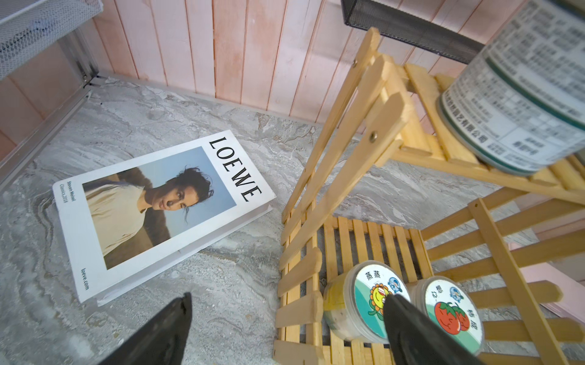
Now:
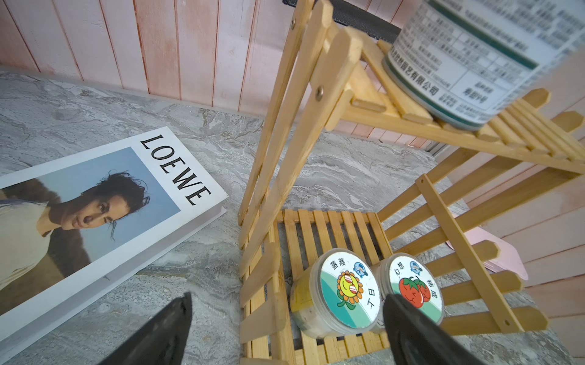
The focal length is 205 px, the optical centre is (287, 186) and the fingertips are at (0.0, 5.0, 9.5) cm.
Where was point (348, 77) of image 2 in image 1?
[399, 131]
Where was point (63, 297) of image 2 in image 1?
[152, 261]
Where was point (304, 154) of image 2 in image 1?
[353, 181]
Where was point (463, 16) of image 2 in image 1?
[516, 80]
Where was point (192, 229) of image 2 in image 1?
[243, 221]
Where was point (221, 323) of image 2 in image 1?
[261, 307]
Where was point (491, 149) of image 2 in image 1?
[548, 192]
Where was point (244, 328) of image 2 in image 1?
[279, 315]
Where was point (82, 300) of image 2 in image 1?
[161, 265]
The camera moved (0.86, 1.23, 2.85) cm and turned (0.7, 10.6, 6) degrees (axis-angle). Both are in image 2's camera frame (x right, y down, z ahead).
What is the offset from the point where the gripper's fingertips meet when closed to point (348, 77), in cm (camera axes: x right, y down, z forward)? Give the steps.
Same point in image 1: (399, 131)
Lens distortion: small
Corrected for the turn = (399, 131) rotated by (-0.7, -10.6, -6) degrees = (348, 129)
Shift in y = 129 − 77 = 52 px
Pixels from centre = 129 − 186 = -57 px
Depth = (focal length × move down − pixels from centre × move ahead) ÷ shift = (205 × 1.23 − (-57) × 2.85) ÷ 52 = (252.15 − (-162.45)) ÷ 52 = 414.6 ÷ 52 = 8.0 cm
Right of the camera ≈ 2.4 cm
Down from the camera ≈ -4.0 cm
Offset = (right, down, depth) − fingertips = (2.4, -4.0, 8.0) − (0.0, 5.0, 9.5) = (2.4, -9.0, -1.5) cm
Would closing now pinch that exact spot? no
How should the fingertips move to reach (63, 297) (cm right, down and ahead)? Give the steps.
Same point in image 1: (152, 261)
Lens distortion: small
Corrected for the turn = (152, 261) rotated by (-0.7, -10.6, -6) degrees = (99, 294)
Shift in x = 99 − 63 = 36 px
Pixels from centre = 99 − 287 = -188 px
Depth = (focal length × move right − pixels from centre × move ahead) ÷ shift = (205 × 0.86 − (-188) × 2.85) ÷ 36 = (176.3 − (-535.8)) ÷ 36 = 712.1 ÷ 36 = 19.8 cm
Right of the camera ≈ -21.8 cm
Down from the camera ≈ 10.1 cm
Offset = (right, down, depth) − fingertips = (-21.8, 10.1, 19.8) − (0.0, 5.0, 9.5) = (-21.8, 5.1, 10.3) cm
Would closing now pinch that exact spot? no
